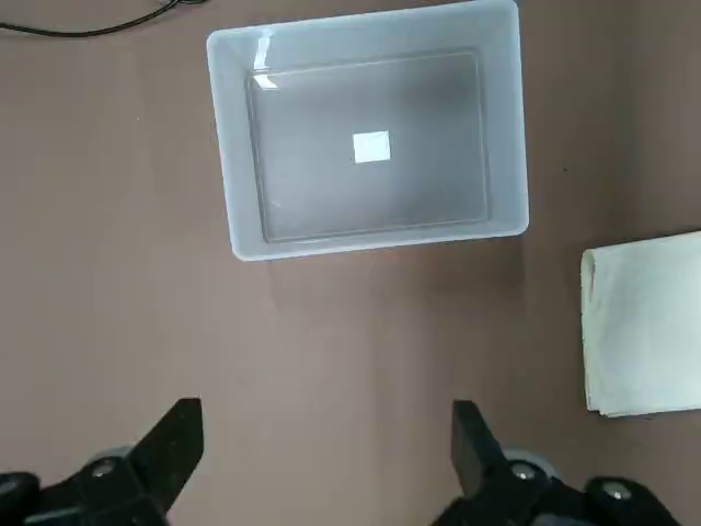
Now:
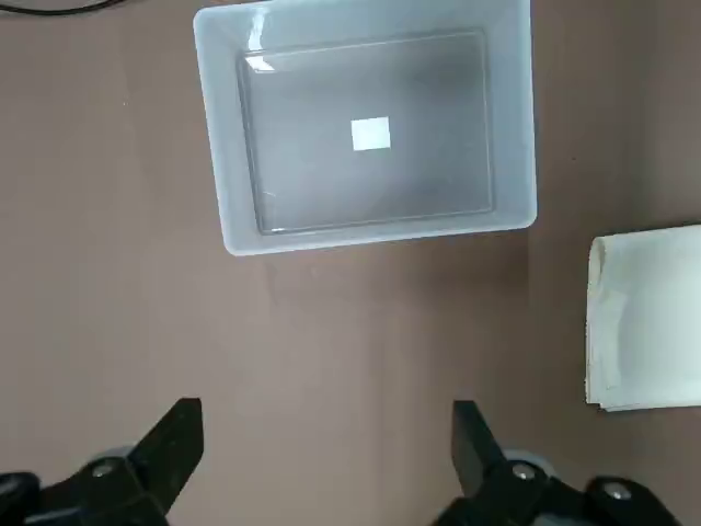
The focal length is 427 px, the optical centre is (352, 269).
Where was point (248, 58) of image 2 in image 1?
[254, 76]
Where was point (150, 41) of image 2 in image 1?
[164, 60]
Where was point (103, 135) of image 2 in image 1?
[118, 148]
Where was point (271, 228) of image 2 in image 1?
[277, 236]
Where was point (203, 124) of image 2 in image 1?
[212, 137]
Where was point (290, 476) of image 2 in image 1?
[293, 479]
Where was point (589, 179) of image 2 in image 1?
[580, 189]
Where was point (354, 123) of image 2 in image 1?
[355, 136]
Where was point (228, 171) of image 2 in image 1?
[236, 181]
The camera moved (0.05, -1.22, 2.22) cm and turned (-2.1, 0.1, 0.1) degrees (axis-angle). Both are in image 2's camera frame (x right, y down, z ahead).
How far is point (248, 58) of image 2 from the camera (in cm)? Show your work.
Match in image 1: (254, 76)
Lens distortion: small
Without the rotation = (254, 76) rotated by (2.1, -0.1, -0.1) degrees = (251, 57)
Disparity in x = 251 - 248 = 3 px, too small to triangulate
Depth by eye: about 50.8 cm
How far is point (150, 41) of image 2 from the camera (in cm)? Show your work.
Match in image 1: (164, 60)
Lens distortion: small
Without the rotation = (164, 60) rotated by (2.1, -0.1, -0.1) degrees = (159, 40)
Disparity in x = 159 - 150 = 9 px, too small to triangulate
Depth by eye: about 50.8 cm
